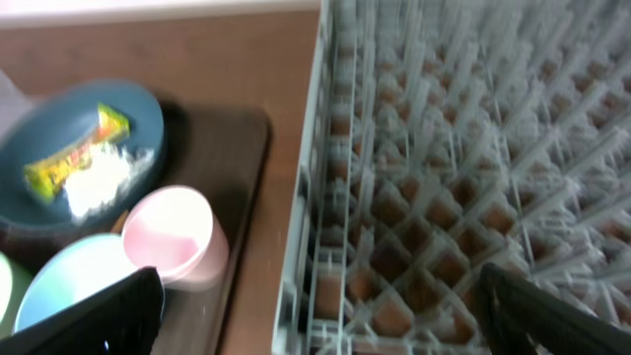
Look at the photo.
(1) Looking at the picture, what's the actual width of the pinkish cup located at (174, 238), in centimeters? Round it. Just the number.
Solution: 8
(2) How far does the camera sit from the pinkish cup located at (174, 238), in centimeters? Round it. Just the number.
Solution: 30
